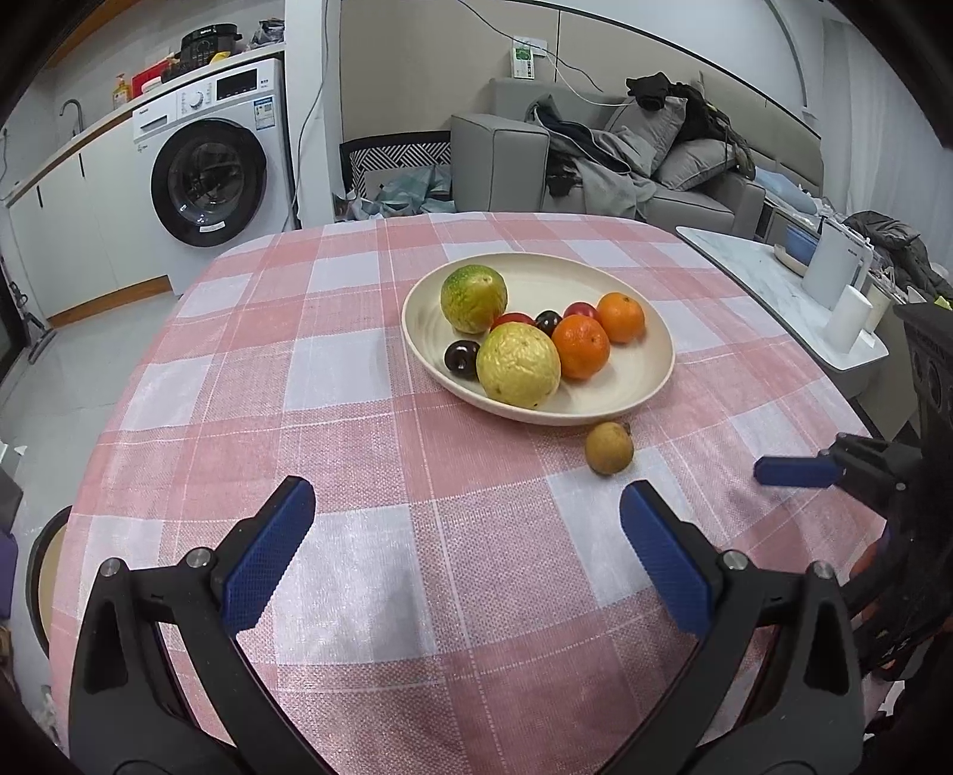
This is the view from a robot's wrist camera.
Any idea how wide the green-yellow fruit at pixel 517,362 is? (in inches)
1.8 inches.

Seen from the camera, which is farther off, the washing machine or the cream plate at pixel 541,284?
The washing machine.

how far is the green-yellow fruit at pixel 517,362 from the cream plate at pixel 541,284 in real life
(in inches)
6.3 inches.

